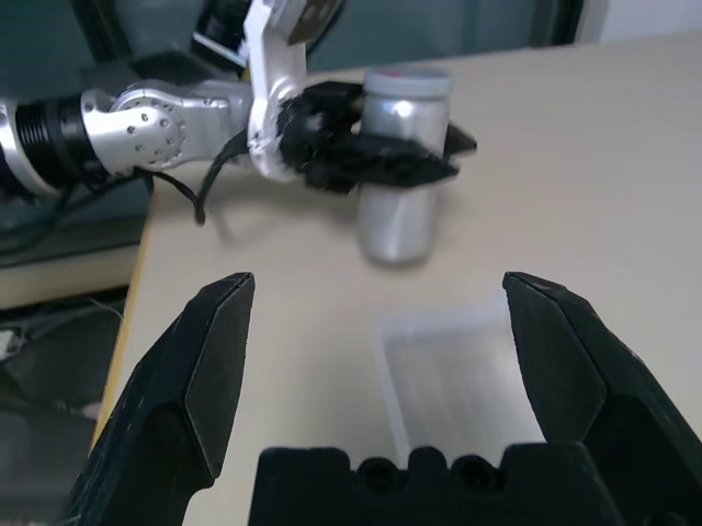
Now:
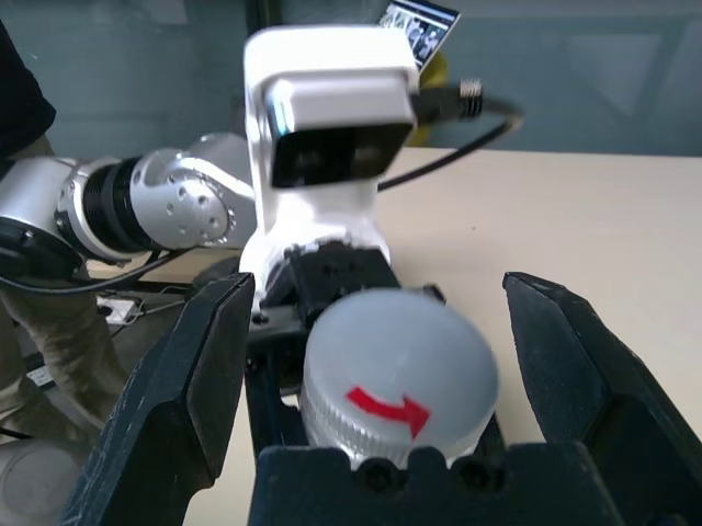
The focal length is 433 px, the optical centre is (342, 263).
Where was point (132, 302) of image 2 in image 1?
[10, 333]
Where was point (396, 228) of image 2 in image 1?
hidden
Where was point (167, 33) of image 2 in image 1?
out of view
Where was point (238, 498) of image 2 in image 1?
hidden
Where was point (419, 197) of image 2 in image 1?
hidden
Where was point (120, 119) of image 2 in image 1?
out of view
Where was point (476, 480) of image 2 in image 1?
on the gripper
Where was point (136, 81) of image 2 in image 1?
out of view
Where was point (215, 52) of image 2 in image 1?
[44, 28]
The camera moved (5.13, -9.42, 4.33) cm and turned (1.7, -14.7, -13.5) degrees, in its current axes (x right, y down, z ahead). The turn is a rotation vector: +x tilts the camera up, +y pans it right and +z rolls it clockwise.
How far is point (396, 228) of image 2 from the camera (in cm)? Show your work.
Match in image 1: hidden, so can't triangulate
Estimated depth ~ 49.9 cm
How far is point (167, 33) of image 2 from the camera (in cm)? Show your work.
Match in image 1: out of view, so can't triangulate
Estimated depth ~ 113.5 cm
